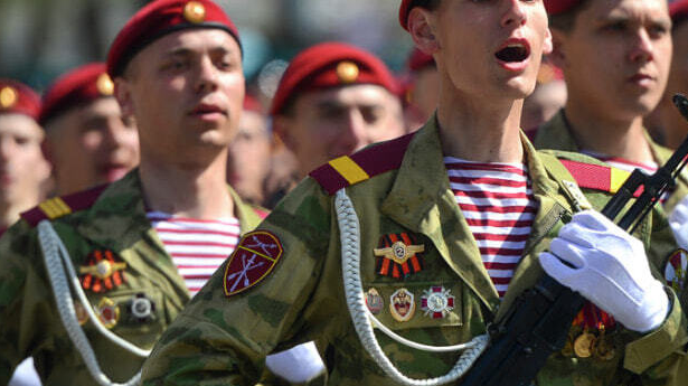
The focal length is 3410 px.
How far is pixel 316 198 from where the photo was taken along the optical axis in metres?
9.01

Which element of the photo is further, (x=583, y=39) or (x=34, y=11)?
(x=34, y=11)

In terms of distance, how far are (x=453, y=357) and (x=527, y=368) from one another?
10.2 inches

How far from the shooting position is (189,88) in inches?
454

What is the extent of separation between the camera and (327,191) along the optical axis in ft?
29.5

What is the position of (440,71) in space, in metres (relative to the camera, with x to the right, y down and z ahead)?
(0.27, -0.34, 9.50)

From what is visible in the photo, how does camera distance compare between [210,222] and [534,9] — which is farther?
[210,222]

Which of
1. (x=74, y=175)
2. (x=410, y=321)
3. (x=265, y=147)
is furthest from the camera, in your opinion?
(x=265, y=147)

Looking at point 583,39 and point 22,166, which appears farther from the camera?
point 22,166

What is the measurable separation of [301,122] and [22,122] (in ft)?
9.07

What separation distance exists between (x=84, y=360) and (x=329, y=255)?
2.32 metres

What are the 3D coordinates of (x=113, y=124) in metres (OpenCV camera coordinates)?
(-1.01, -0.30, 14.91)

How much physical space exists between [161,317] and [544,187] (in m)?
2.28

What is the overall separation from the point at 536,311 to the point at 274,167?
1174 cm

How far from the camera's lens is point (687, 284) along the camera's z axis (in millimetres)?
9427

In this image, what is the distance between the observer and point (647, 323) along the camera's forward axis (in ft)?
28.2

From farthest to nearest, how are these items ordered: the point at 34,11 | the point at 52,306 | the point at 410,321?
the point at 34,11 → the point at 52,306 → the point at 410,321

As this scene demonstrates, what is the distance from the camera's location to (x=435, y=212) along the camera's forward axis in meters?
8.88

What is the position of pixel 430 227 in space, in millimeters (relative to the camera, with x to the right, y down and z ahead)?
(223, 90, 8826)

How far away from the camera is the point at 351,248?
8.79 meters

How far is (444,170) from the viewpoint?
9051 millimetres

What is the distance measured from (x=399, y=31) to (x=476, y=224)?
65.3m

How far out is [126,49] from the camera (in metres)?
11.8
